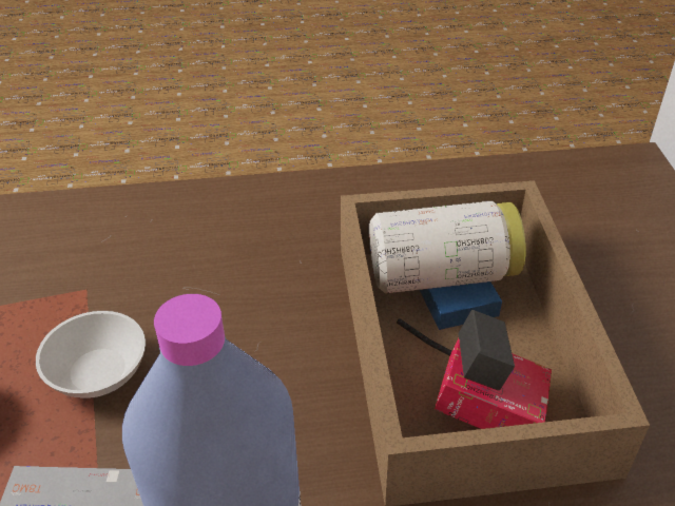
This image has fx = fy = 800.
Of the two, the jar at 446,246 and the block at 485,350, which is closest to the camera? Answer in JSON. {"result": "block"}
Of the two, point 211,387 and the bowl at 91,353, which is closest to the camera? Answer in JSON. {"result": "point 211,387"}
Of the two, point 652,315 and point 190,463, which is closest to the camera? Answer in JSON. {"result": "point 190,463"}
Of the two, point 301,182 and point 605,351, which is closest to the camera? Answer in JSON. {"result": "point 605,351"}
